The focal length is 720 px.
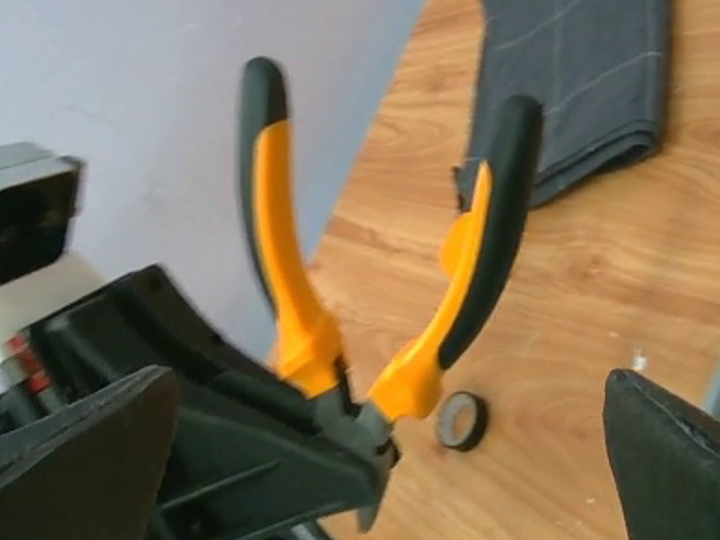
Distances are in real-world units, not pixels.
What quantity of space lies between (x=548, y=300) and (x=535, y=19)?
10.15 inches

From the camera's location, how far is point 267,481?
250 millimetres

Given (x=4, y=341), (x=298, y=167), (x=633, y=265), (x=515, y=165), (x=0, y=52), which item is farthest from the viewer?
(x=298, y=167)

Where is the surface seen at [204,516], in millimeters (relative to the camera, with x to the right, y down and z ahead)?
(-56, 90, 263)

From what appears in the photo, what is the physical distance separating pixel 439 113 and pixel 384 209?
0.363 ft

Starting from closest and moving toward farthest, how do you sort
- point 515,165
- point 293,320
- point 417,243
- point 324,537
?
1. point 515,165
2. point 293,320
3. point 324,537
4. point 417,243

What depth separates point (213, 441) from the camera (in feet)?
0.82

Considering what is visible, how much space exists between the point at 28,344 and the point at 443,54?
23.79 inches

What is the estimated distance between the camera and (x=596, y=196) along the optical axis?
19.47 inches

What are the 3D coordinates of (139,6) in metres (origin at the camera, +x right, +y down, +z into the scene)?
(-0.224, -0.270, 0.764)

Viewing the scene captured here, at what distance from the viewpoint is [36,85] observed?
2.413 feet

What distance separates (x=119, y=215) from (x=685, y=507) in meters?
0.76

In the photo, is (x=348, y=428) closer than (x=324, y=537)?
Yes

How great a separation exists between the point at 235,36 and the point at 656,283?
1.851 feet

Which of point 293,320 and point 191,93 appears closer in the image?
point 293,320

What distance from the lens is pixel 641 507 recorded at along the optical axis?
12.2 cm

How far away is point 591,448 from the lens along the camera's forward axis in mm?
417

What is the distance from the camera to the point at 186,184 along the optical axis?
81.1 cm

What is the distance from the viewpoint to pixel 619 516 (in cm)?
38.5

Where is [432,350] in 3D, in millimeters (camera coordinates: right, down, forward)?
(22, 24, 214)

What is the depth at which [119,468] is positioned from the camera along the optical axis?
0.412 feet

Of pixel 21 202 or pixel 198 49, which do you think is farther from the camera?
pixel 198 49

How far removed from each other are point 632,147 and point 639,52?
0.07 meters
